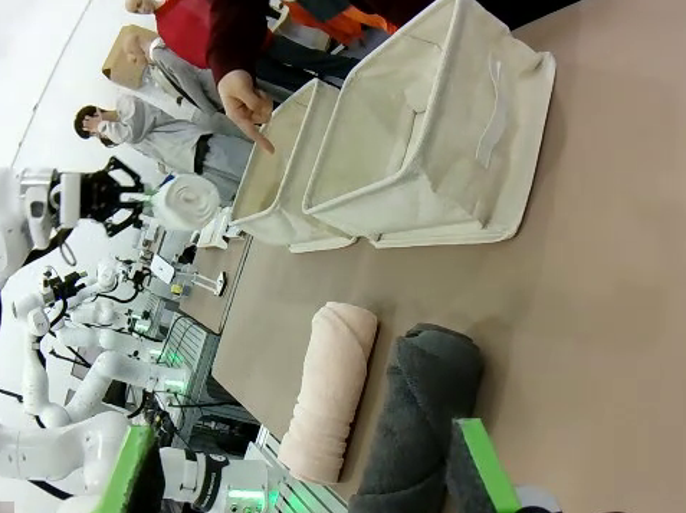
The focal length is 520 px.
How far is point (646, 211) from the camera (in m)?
0.336
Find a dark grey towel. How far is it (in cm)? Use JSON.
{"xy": [437, 365], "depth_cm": 41.9}
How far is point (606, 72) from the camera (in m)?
0.402
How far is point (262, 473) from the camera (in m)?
1.101
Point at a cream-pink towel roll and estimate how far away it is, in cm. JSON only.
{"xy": [341, 338], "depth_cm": 60.1}
